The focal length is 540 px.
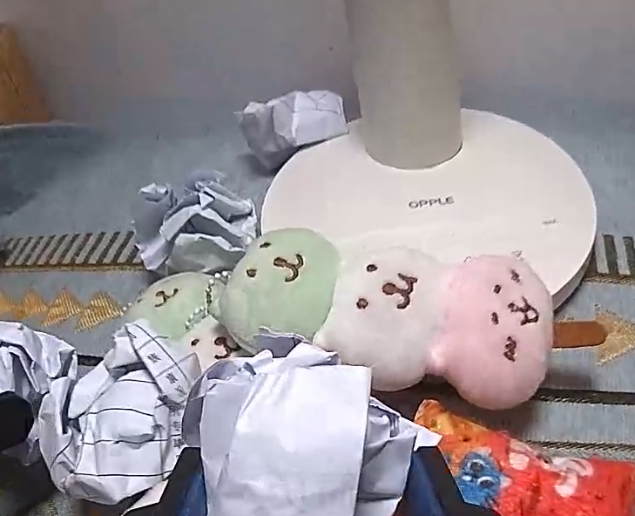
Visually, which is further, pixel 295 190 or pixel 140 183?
pixel 140 183

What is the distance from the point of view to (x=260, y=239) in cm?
19.3

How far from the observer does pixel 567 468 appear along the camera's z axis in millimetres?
140

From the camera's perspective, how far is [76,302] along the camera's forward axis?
268 millimetres

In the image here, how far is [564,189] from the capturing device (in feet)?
0.77

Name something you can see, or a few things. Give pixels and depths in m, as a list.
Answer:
- red snack packet [551,491]: 0.135 m

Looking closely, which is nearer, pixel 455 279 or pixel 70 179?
pixel 455 279

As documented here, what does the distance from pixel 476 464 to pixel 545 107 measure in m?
0.23

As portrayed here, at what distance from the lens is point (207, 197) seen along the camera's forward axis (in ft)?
0.77

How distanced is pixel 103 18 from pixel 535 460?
35.2 centimetres

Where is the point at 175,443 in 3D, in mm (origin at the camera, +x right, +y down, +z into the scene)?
(-43, 55, 152)

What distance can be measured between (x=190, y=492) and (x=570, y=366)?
15.7 centimetres

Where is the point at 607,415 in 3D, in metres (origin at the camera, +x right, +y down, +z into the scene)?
(0.108, 0.055, 0.173)

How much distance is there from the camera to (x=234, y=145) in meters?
0.34

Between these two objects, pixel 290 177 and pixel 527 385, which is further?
pixel 290 177

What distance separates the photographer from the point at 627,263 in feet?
0.72

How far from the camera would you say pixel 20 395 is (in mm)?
166

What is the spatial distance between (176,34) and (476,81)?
190mm
